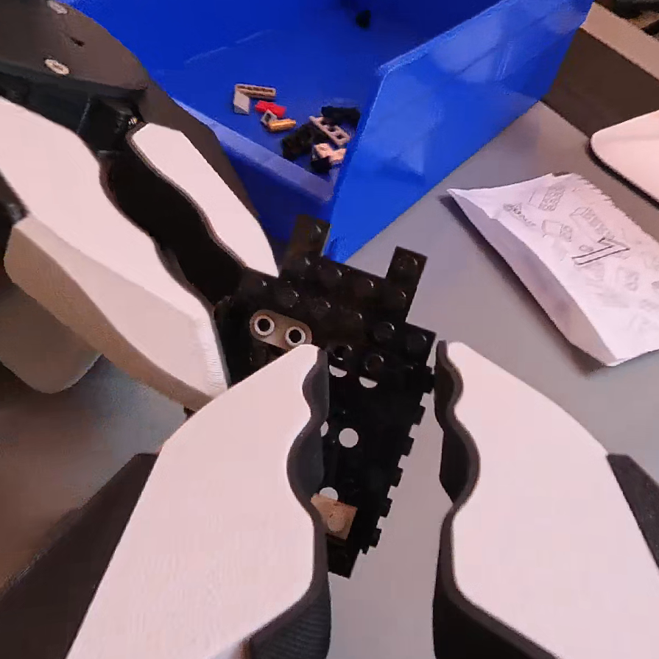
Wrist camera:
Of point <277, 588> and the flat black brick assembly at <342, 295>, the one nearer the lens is point <277, 588>.
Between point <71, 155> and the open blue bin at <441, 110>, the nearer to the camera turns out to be point <71, 155>.
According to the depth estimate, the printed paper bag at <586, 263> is 305 mm from the camera.
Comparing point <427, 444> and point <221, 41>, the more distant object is point <221, 41>.
